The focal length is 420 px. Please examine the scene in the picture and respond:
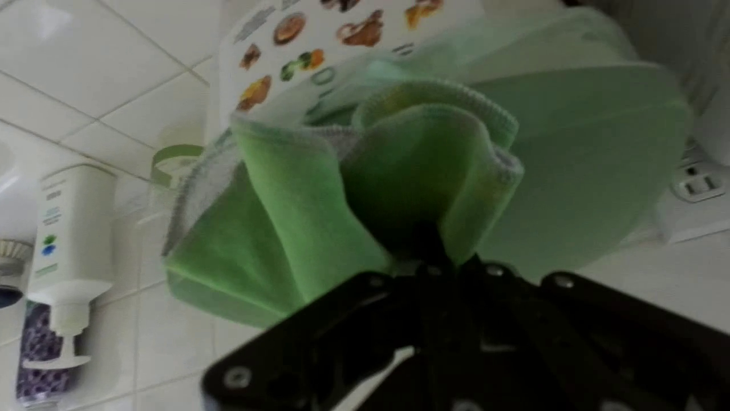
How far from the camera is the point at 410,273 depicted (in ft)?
0.493

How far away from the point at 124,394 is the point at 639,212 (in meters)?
0.518

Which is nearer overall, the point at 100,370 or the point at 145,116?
the point at 145,116

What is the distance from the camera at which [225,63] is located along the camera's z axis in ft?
0.876

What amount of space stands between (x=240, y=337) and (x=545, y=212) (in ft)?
1.099

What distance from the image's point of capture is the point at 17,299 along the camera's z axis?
0.558 metres

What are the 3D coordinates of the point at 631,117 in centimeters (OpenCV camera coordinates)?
(10.8, -3.6, 17.1)

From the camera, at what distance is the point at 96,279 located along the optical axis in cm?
41.1

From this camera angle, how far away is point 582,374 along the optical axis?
78mm

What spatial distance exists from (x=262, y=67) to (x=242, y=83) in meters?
0.016

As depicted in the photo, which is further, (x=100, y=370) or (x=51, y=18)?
(x=100, y=370)

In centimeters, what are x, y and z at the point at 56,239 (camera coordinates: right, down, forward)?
(-30.7, 3.3, 41.4)

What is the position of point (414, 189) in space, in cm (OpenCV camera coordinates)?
(1.7, -0.6, 15.1)

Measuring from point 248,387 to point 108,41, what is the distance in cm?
33.9

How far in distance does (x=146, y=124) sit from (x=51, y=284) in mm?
176

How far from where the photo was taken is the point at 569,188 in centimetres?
19.7

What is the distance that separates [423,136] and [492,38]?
6.4cm

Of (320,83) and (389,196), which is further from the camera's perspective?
(320,83)

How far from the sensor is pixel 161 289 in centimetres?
49.0

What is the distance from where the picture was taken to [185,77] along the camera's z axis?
0.371 meters

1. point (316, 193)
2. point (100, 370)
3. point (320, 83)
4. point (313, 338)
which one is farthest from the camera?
point (100, 370)

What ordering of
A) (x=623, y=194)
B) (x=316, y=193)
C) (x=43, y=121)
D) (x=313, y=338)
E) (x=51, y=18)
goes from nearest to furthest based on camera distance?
1. (x=313, y=338)
2. (x=316, y=193)
3. (x=623, y=194)
4. (x=51, y=18)
5. (x=43, y=121)

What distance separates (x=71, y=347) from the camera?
0.398m
